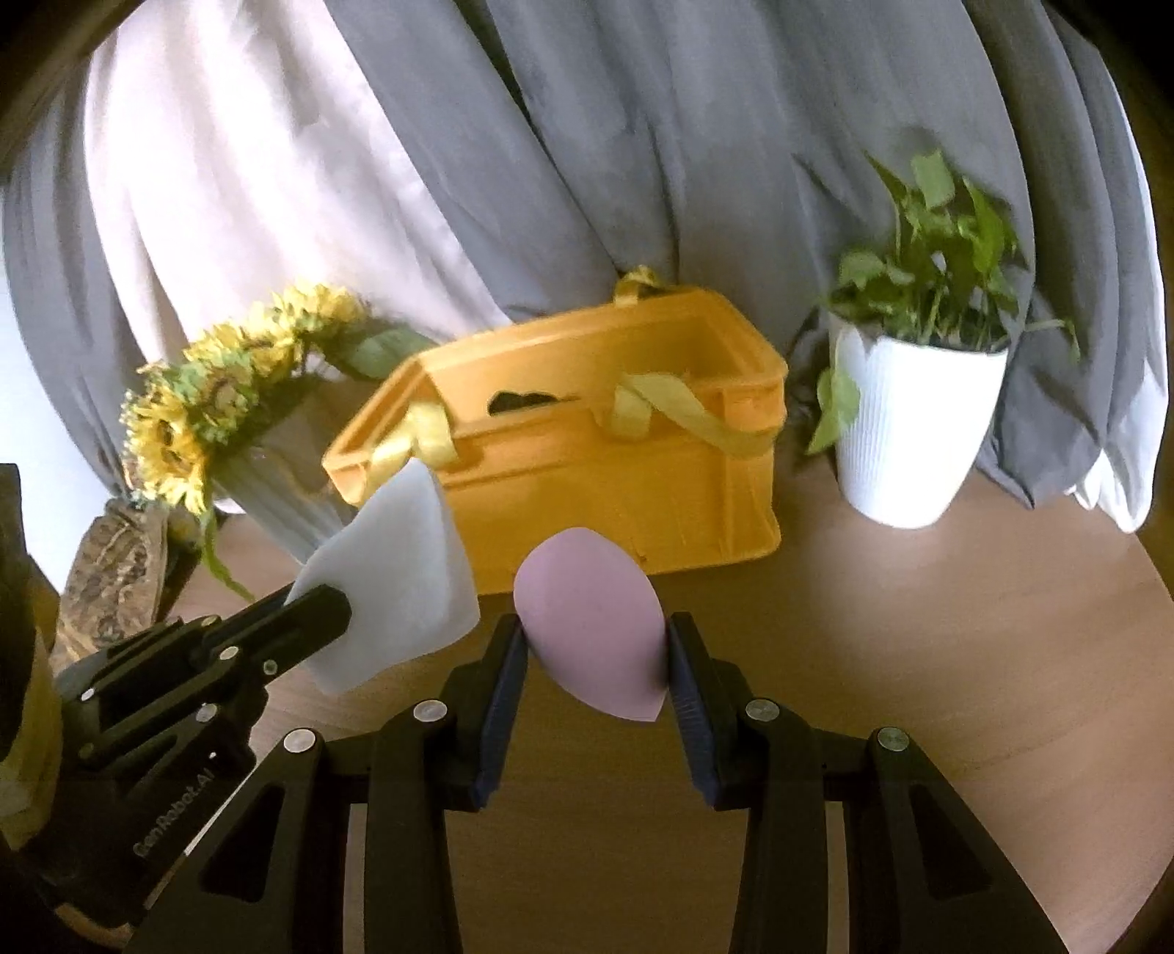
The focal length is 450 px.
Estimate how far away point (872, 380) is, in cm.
23.2
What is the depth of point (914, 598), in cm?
24.8
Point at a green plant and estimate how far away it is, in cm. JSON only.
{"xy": [939, 289], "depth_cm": 20.2}
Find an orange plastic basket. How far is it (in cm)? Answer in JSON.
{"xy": [536, 472], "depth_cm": 26.4}
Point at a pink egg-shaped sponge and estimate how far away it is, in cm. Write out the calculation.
Pixel: (588, 607)
Opposite edges: (539, 660), (658, 601)
Span in the image = √((658 - 539)² + (660 - 601)²) = 133 px
Physical span ≈ 3.2 cm
Depth = focal length × physical span / span in the image = 450 × 3.2 / 133 = 10.8 cm
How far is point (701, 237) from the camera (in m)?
0.310
